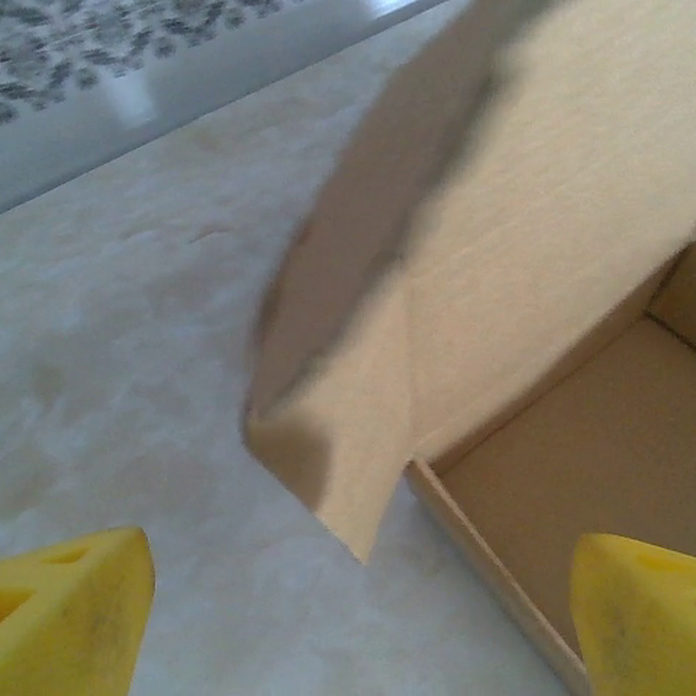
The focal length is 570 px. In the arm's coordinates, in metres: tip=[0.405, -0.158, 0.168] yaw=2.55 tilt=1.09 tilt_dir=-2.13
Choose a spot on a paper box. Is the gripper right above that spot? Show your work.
Paper box: at (686, 435)
Where the gripper would land: (382, 680)
Error right in the picture ≈ 0.136 m
Error up in the picture ≈ 0.092 m
Picture right, in the arm's axes = (cos(yaw), sin(yaw)) = (cos(2.55), sin(2.55)) = (-0.830, 0.558)
Picture up, in the arm's axes = (-sin(yaw), cos(yaw)) = (-0.558, -0.830)
Move = error right × picture right + error up × picture up = 0.136 × (-0.830, 0.558) + 0.092 × (-0.558, -0.830) = (-0.164, 0.000) m
New position = tip + move = (0.405, -0.158) + (-0.164, 0.000) = (0.241, -0.158) m
Length of the move = √((-0.164)² + 0.000²) = 0.164 m
Lined up (within 0.02 m)? 0.164 ≥ 0.02, so no
